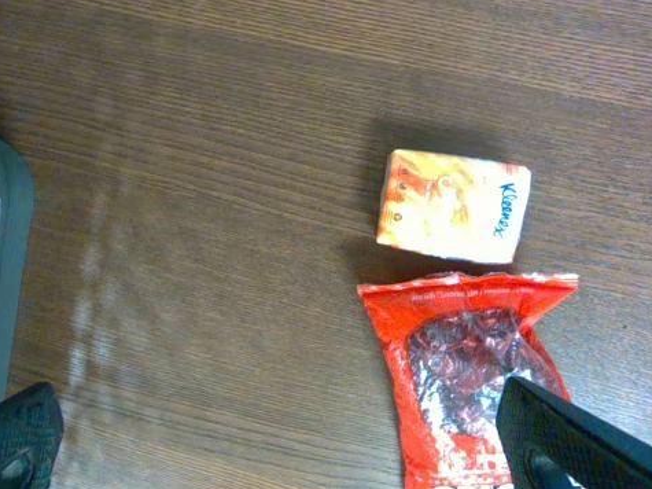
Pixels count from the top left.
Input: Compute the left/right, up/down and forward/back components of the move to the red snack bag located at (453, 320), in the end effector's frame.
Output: right by 0.094 m, down by 0.072 m and forward by 0.131 m
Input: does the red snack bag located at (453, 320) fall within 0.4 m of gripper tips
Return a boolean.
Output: true
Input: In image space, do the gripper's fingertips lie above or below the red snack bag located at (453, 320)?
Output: below
